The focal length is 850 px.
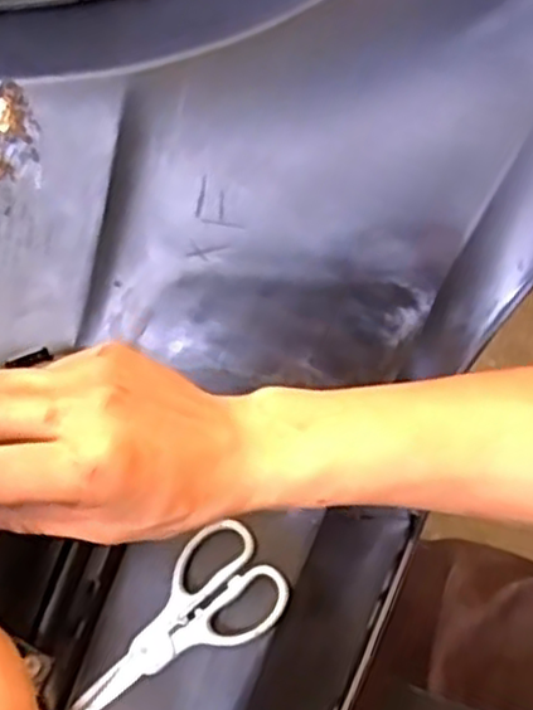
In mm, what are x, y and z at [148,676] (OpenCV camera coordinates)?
(-72, 198, 537)

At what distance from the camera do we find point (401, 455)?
0.382 metres

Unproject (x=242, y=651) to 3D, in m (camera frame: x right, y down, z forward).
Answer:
(-0.014, 0.183, 0.532)

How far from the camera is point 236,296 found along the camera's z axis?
1.825 feet

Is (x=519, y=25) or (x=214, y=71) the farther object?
(x=214, y=71)

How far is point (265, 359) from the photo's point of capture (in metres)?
0.560

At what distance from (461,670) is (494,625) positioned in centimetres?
4.3

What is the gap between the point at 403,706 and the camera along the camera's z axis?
0.535m

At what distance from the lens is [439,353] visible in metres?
0.513

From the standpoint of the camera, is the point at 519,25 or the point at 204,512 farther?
the point at 519,25

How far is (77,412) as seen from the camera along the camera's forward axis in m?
0.345

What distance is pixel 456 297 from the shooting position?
20.08 inches

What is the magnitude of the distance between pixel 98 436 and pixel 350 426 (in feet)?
0.376

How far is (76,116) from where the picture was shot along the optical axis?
557 mm

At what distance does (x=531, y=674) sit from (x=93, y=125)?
0.454 meters

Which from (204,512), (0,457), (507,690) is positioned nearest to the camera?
(0,457)

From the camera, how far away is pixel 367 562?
1.729ft

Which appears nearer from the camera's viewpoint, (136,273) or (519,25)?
(519,25)

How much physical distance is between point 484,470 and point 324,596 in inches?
7.45

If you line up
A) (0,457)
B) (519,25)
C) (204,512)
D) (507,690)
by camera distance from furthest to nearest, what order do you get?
(507,690) > (519,25) > (204,512) > (0,457)

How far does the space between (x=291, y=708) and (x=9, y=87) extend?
1.414 feet

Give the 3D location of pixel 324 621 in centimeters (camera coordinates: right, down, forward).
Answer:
(3.6, 16.3, 52.5)

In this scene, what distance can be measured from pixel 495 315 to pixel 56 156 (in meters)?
0.306
